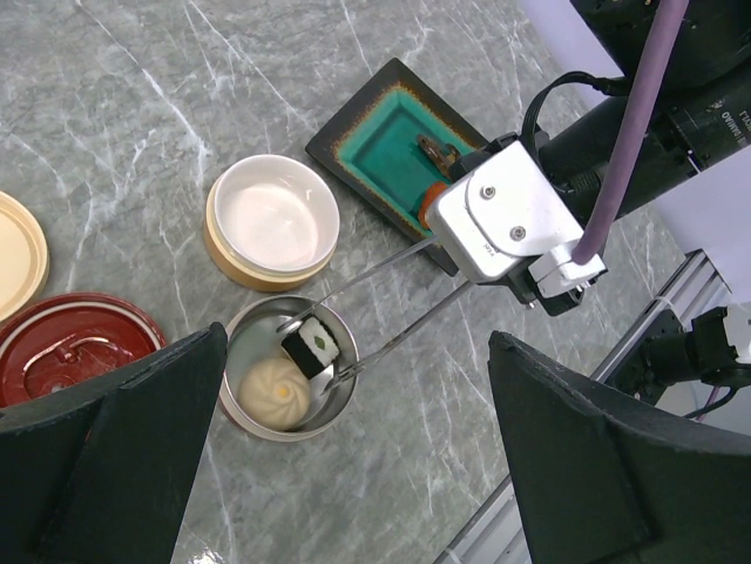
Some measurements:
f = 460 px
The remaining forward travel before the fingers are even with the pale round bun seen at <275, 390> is 8.0 cm.
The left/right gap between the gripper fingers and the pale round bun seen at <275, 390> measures 7.1 cm to the left.
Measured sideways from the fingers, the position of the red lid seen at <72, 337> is 22.0 cm to the left.
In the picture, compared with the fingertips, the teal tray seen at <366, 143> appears higher.
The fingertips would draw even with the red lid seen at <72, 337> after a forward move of 10.1 cm.
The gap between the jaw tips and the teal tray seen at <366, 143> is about 40.3 cm.
